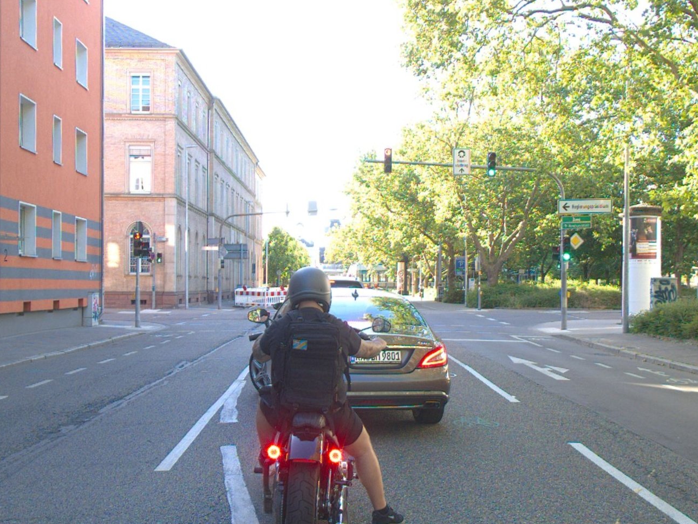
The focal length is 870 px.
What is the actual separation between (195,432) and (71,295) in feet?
65.1

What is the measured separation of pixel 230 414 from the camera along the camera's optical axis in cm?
1027

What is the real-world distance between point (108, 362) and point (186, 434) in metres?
8.98

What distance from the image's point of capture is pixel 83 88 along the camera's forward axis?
1142 inches

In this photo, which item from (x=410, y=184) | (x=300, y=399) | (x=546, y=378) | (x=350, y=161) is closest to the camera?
(x=300, y=399)

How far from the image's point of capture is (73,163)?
27945 mm

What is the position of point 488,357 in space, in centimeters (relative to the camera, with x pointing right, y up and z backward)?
(298, -194, -1860)

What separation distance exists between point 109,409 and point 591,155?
144 feet

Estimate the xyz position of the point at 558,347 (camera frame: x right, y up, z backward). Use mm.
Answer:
(5335, -2073, -22257)

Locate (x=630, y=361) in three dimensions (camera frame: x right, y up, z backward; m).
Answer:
(5.98, -2.02, -18.50)

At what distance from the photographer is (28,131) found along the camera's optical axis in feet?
80.5

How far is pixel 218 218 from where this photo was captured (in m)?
62.9

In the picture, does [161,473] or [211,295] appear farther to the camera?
[211,295]

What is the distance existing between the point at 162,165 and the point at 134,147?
6.01 ft

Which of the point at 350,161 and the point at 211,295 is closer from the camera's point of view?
the point at 211,295

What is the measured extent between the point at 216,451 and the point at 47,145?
19.6 metres

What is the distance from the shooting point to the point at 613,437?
29.2 ft

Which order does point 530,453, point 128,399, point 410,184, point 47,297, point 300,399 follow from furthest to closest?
1. point 410,184
2. point 47,297
3. point 128,399
4. point 530,453
5. point 300,399

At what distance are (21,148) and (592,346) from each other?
52.6 ft

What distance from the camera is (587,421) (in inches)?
387

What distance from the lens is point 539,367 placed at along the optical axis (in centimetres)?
1654

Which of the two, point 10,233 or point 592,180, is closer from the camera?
point 10,233

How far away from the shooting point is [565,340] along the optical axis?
25471mm
